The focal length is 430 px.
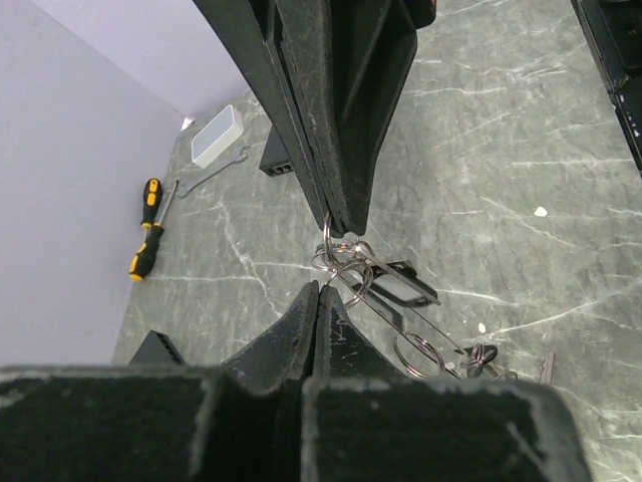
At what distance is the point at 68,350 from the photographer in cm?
63.9

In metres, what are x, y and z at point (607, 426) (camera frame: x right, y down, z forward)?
(0.180, 0.116, 0.260)

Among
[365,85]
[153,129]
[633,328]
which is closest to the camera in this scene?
[365,85]

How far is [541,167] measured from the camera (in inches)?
14.27

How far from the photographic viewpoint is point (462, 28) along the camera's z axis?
50.1 centimetres

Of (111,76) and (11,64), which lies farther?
(111,76)

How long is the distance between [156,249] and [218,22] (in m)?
0.657

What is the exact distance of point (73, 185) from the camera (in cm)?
71.1

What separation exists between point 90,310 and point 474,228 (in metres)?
0.587

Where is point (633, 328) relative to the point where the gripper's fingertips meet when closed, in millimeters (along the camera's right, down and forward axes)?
(205, 39, 123)

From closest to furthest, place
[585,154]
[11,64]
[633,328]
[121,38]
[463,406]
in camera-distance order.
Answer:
[463,406] < [633,328] < [585,154] < [11,64] < [121,38]

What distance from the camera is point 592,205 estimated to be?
0.322 m

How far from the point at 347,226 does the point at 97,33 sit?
83.8 centimetres

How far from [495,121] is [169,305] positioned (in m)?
0.497

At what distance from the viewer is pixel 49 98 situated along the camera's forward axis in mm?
718

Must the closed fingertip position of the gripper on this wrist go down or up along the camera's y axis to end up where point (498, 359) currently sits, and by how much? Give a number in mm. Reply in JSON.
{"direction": "down", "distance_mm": 71}

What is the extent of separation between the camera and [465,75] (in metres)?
0.464

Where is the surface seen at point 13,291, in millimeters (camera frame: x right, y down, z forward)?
(-419, 69, 605)

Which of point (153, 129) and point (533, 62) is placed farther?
point (153, 129)

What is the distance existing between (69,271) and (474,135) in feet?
1.990

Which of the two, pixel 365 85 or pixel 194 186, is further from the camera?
pixel 194 186

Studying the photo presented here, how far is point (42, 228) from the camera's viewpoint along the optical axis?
2.153 feet

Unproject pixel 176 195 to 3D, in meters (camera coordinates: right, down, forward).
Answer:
(-0.256, -0.081, 0.781)

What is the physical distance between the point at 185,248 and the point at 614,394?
0.580 meters

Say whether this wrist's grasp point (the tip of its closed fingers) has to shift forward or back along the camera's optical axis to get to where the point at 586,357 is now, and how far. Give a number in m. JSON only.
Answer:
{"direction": "forward", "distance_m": 0.133}

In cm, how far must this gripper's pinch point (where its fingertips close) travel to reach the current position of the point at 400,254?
27.8

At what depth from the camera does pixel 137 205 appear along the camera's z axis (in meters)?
0.797
